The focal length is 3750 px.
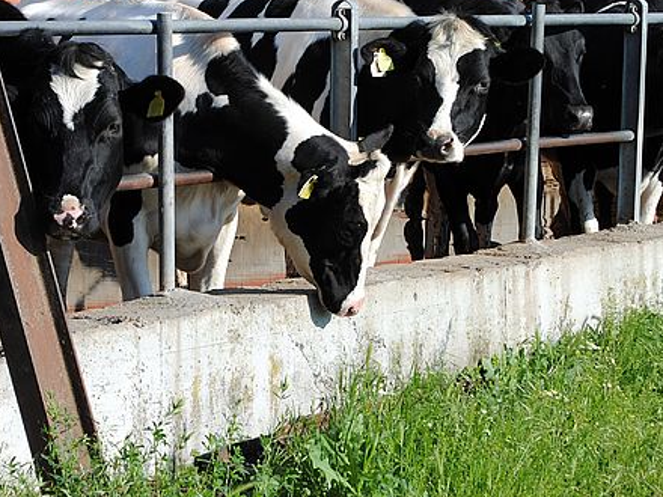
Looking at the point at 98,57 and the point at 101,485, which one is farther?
the point at 98,57

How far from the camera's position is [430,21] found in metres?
17.6

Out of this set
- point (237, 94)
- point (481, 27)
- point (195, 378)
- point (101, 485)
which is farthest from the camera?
point (481, 27)

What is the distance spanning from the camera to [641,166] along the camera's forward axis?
19.4 meters

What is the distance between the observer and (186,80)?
15.6m

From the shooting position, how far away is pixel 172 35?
15268 millimetres

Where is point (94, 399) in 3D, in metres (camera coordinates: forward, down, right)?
(12.11, 0.49, -0.77)

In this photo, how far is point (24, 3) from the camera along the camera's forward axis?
70.8 feet

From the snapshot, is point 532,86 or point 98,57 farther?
point 532,86

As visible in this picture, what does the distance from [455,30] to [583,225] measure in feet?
9.88

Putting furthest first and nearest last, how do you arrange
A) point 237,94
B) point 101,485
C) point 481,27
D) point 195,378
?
point 481,27 > point 237,94 > point 195,378 > point 101,485

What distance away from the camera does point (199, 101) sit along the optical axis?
1535 centimetres

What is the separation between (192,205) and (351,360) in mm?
1997

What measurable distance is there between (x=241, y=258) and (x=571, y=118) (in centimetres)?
258

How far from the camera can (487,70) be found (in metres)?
17.9

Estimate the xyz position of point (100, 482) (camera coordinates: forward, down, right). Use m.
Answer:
(10.95, 0.69, -0.68)

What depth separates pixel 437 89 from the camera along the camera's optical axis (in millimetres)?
17512

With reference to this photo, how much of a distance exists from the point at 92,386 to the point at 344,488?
2.91 feet

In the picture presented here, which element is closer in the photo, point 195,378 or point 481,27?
point 195,378

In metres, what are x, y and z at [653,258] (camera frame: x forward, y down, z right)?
(17.49, 0.05, 1.50)

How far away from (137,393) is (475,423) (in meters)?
1.29

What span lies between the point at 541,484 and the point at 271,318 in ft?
5.13

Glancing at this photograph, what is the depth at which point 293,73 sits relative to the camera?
18.1 meters
